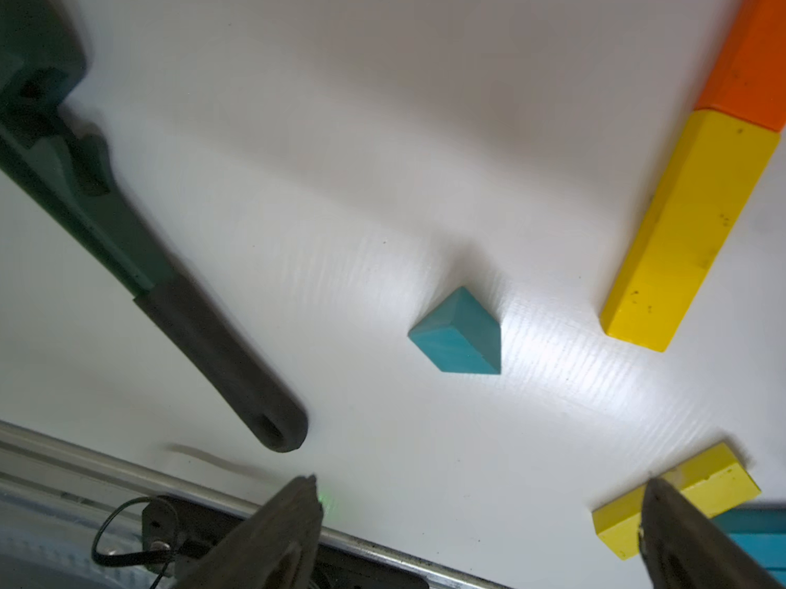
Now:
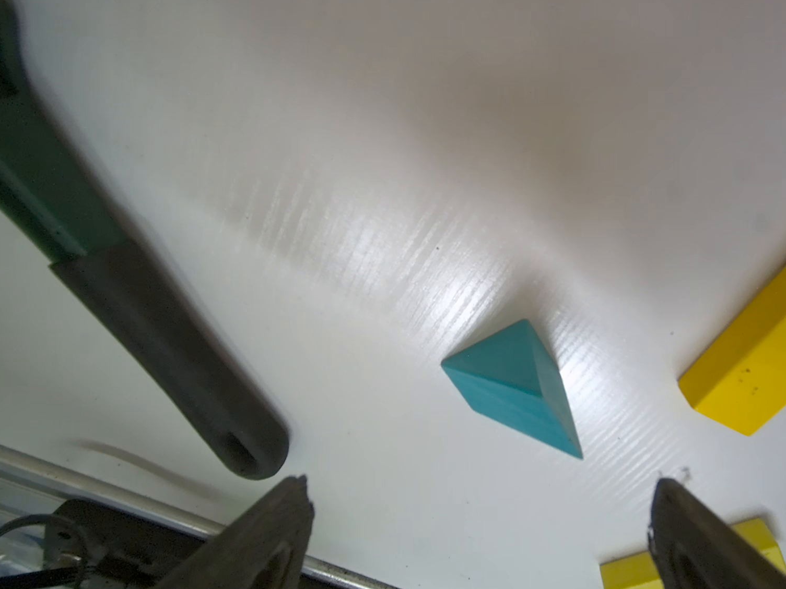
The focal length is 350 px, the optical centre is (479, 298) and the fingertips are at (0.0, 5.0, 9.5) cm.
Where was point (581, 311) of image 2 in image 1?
[504, 272]
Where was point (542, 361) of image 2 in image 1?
[481, 319]
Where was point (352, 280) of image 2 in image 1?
[332, 280]
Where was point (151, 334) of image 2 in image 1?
[199, 338]
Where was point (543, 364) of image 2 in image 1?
[483, 322]
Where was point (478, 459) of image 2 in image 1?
[455, 416]
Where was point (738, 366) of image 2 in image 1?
[627, 290]
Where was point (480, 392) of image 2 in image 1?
[441, 354]
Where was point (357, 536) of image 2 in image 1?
[376, 510]
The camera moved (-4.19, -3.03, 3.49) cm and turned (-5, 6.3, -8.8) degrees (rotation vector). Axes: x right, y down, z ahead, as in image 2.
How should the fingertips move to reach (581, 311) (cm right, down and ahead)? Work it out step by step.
Match in image 1: (504, 272)
Lens distortion: small
Without the rotation = (504, 272) rotated by (5, -6.3, 8.8) degrees = (472, 242)
Disparity in x = 472 - 581 = -109 px
Pixels from centre = 472 - 479 = -7 px
Depth = (focal length · move right - pixels from centre · move ahead) / disparity = (350 · (-4.19) - (-7) · 3.49) / (-109) = (-1466.5 - (-24.43)) / (-109) = -1442.07 / (-109) = 13.2 cm
Right of the camera = (x - centre x) · depth / focal length = (581 - 479) · 13.2 / 350 = 3.8 cm
Down from the camera = (y - centre y) · depth / focal length = (311 - 298) · 13.2 / 350 = 0.5 cm
From the fingertips = (right, down, depth) - fingertips = (3.8, 0.5, 13.2) - (0.0, 5.0, 9.5) = (3.8, -4.5, 3.7) cm
Would closing now pinch that exact spot? no
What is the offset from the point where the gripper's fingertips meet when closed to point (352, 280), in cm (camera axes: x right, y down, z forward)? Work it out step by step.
Match in image 1: (332, 280)
Lens distortion: small
Without the rotation = (332, 280) rotated by (5, -6.3, 8.8) degrees = (290, 220)
Disparity in x = 290 - 352 = -62 px
Pixels from centre = 290 - 479 = -189 px
Depth = (focal length · move right - pixels from centre · move ahead) / disparity = (350 · (-4.19) - (-189) · 3.49) / (-62) = (-1466.5 - (-659.61)) / (-62) = -806.89 / (-62) = 13.0 cm
Right of the camera = (x - centre x) · depth / focal length = (352 - 479) · 13.0 / 350 = -4.7 cm
Down from the camera = (y - centre y) · depth / focal length = (280 - 298) · 13.0 / 350 = -0.7 cm
From the fingertips = (right, down, depth) - fingertips = (-4.7, -0.7, 13.0) - (0.0, 5.0, 9.5) = (-4.7, -5.7, 3.5) cm
Would closing now pinch that exact spot? no
